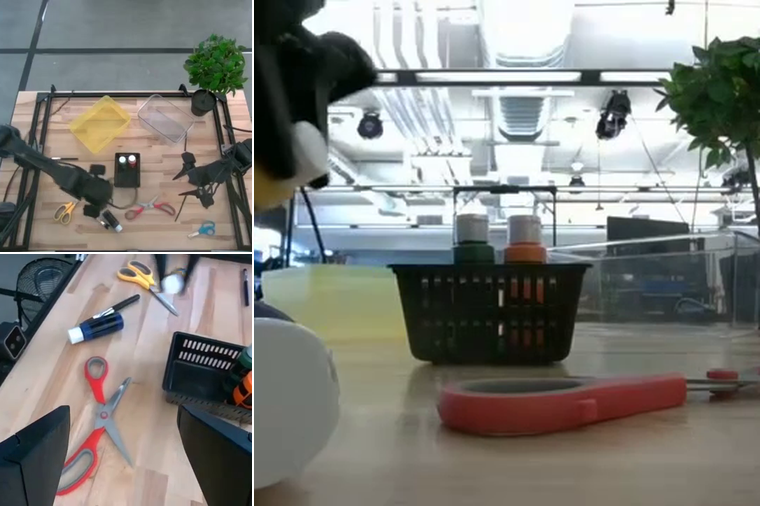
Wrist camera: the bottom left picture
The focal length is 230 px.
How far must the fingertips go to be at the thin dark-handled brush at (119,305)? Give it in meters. ~0.38 meters
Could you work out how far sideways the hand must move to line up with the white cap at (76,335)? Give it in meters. 0.06 meters left
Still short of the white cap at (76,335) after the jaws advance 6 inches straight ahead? Yep
